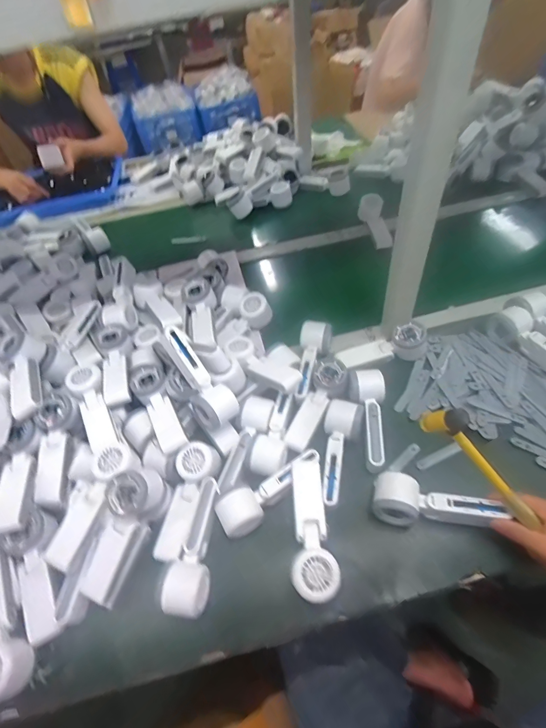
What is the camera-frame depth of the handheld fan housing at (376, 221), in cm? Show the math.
Edges: (366, 194), (380, 249)
Actual size parallel to the image plane ≈ 14.7 cm
Size in the image = √((380 − 366)² + (249 − 194)²) = 57 px
Focal length ≈ 360 px
Depth = focal length × actual size ÷ size in the image = 360 × 14.7 ÷ 57 = 92.8 cm
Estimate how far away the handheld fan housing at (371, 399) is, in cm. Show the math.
Edges: (371, 369), (371, 472)
Actual size parallel to the image plane ≈ 16.4 cm
Size in the image = 472 − 369 = 103 px
Depth = focal length × actual size ÷ size in the image = 360 × 16.4 ÷ 103 = 57.3 cm
